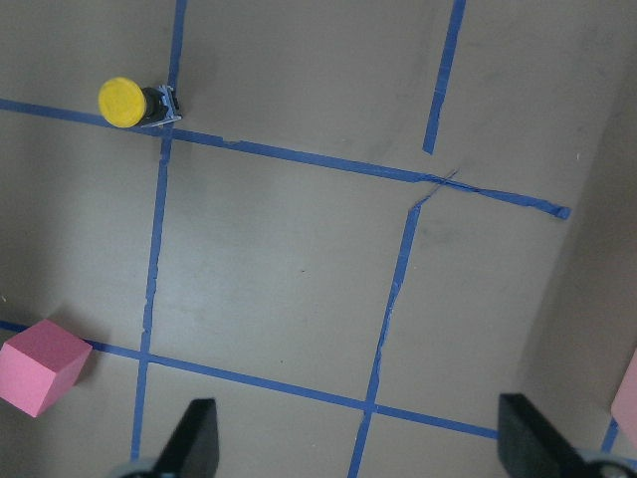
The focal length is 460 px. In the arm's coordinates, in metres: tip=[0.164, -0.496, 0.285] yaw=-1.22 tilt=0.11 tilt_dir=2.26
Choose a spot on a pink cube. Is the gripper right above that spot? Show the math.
Pink cube: at (43, 358)
Going straight down, the gripper lands at: (367, 257)
Gap right in the picture ~ -0.312 m
Gap up in the picture ~ -0.090 m
Picture right, in the arm's axes = (cos(yaw), sin(yaw)) = (cos(-1.22), sin(-1.22)) = (0.344, -0.939)
Picture up, in the arm's axes = (-sin(yaw), cos(yaw)) = (0.939, 0.344)
Move = gap right * picture right + gap up * picture up = -0.312 * (0.344, -0.939) + (-0.090) * (0.939, 0.344) = (-0.192, 0.262) m
Target = tip + move = (0.164, -0.496) + (-0.192, 0.262) = (-0.028, -0.234) m
Length of the move = sqrt((-0.192)**2 + 0.262**2) = 0.325 m
Lined up (within 0.02 m)? 0.325 >= 0.02, so no
